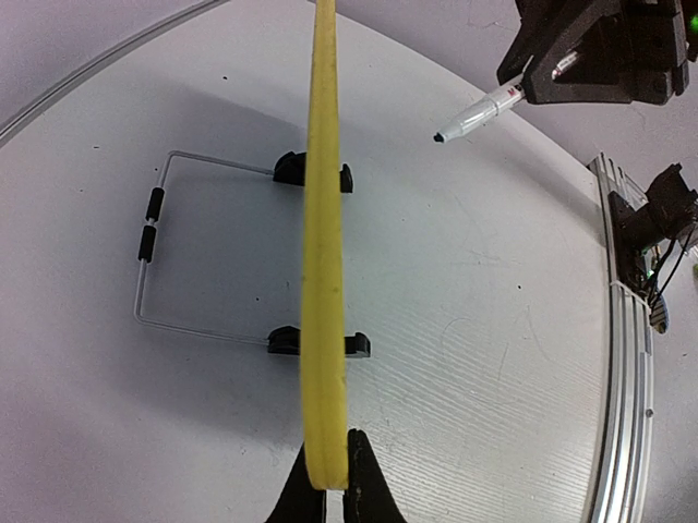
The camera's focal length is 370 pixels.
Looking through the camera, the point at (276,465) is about 22.0 cm away.
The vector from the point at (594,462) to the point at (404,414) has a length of 24.2 cm.
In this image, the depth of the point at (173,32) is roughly 41.4 cm.
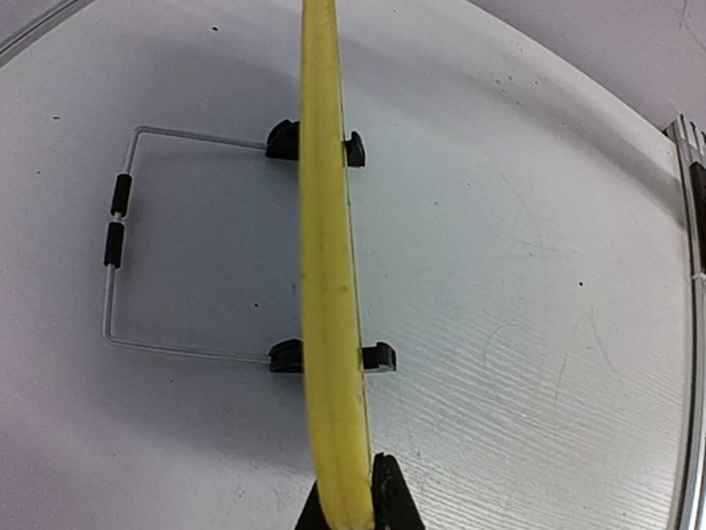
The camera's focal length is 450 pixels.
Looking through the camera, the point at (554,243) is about 36.9 cm away.
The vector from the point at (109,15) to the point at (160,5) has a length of 5.3 cm.
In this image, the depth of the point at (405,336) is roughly 29.2 cm.
